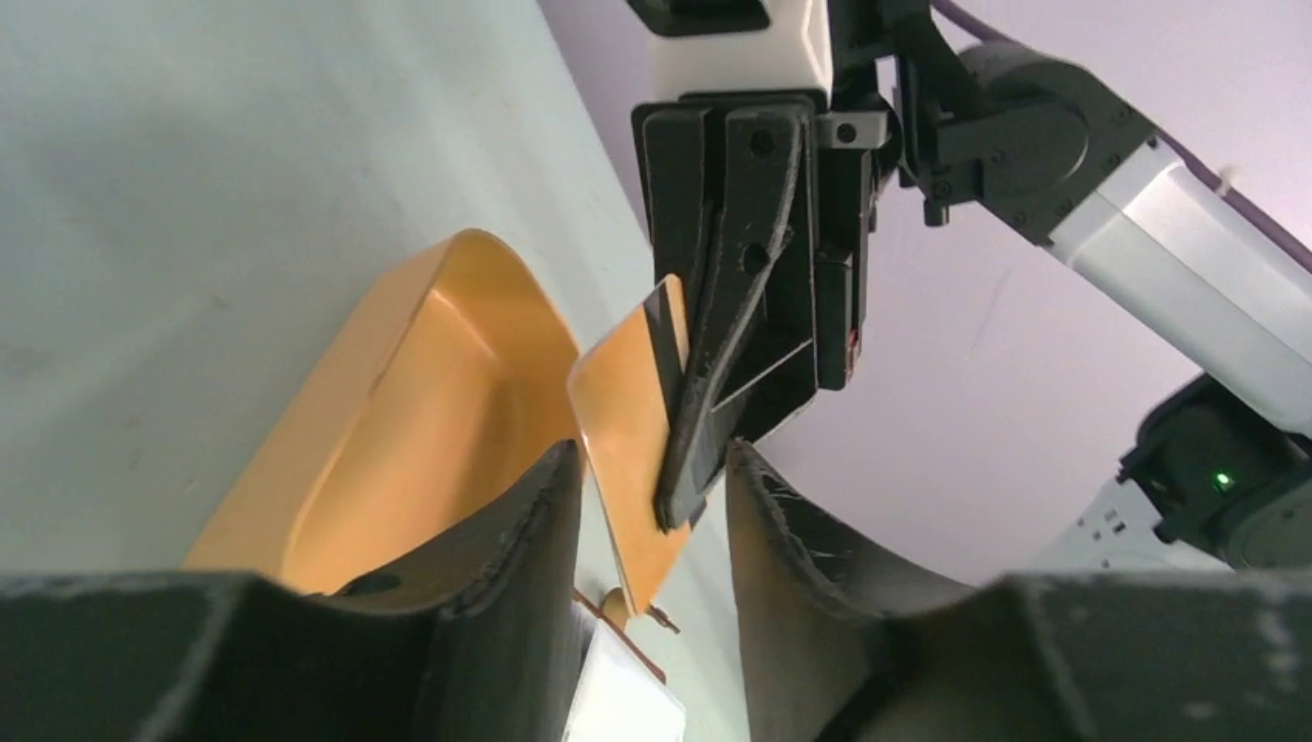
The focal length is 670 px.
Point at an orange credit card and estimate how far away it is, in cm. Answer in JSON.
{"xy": [625, 379], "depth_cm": 17.0}
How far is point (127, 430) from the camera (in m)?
0.153
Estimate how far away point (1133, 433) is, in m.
0.714
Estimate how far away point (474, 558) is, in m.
0.082
